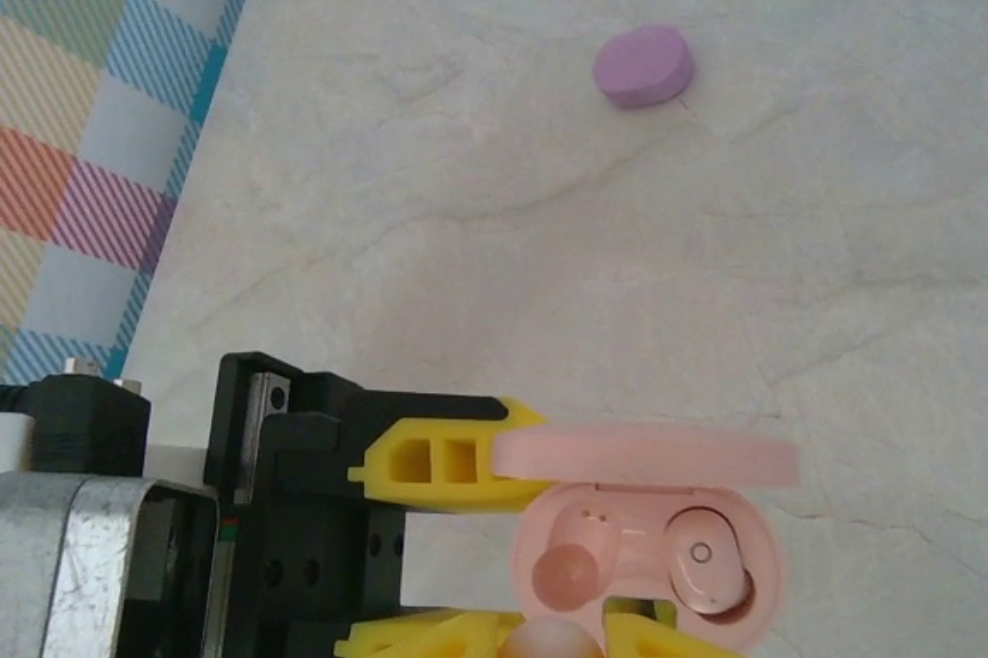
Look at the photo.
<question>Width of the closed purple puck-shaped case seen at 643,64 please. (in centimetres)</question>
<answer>5.9cm</answer>
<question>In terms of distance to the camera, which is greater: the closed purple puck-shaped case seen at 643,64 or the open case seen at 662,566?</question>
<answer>The closed purple puck-shaped case</answer>
